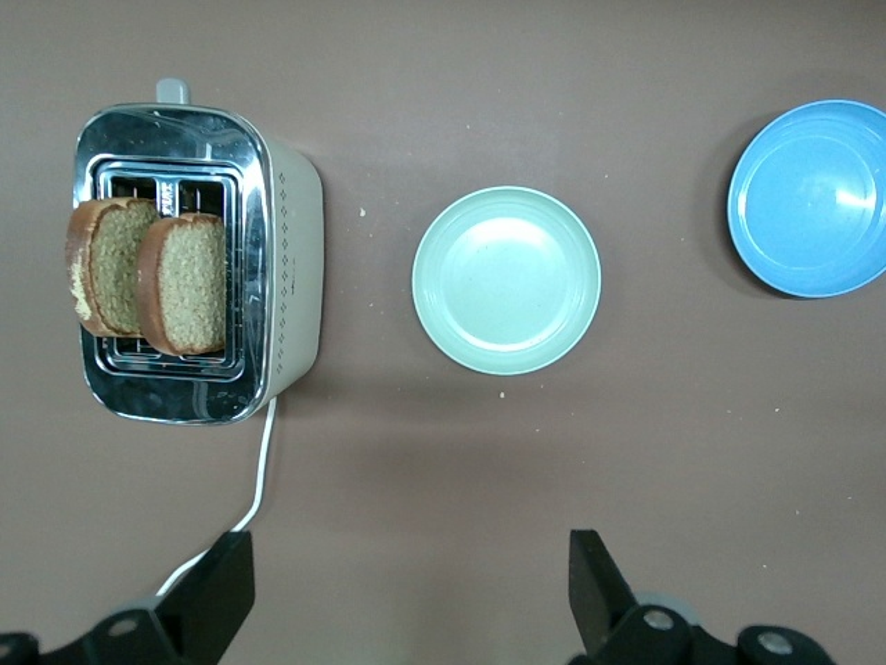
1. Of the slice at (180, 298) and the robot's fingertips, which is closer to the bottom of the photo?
The robot's fingertips.
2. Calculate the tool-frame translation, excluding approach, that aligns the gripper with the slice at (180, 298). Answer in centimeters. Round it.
Left by 19 centimetres and up by 7 centimetres.
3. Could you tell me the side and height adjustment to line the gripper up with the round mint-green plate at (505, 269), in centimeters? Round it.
Right by 7 centimetres and up by 10 centimetres.
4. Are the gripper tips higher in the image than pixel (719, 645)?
Yes.
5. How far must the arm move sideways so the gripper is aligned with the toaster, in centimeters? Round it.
Left by 19 centimetres.
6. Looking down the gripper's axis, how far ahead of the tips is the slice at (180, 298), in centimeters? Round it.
23 centimetres.
